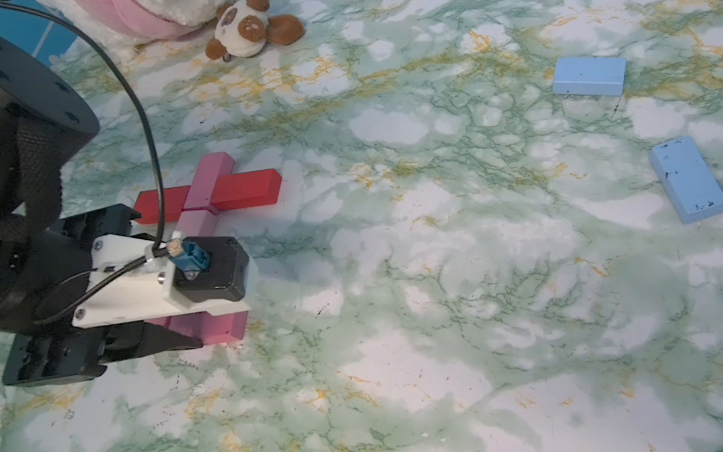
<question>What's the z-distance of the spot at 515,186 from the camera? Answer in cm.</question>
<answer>33.3 centimeters</answer>
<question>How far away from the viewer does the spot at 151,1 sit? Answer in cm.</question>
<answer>53.7 centimeters</answer>
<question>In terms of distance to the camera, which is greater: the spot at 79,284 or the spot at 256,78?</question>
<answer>The spot at 256,78</answer>
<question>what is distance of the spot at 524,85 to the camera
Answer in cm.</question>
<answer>37.9 centimeters</answer>
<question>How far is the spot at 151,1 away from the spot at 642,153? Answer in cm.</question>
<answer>53.0 centimeters</answer>
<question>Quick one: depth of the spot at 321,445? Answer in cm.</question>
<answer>29.8 centimeters</answer>
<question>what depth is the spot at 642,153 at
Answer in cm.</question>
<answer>30.2 centimeters</answer>
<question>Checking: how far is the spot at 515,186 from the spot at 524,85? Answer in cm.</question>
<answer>10.5 centimeters</answer>
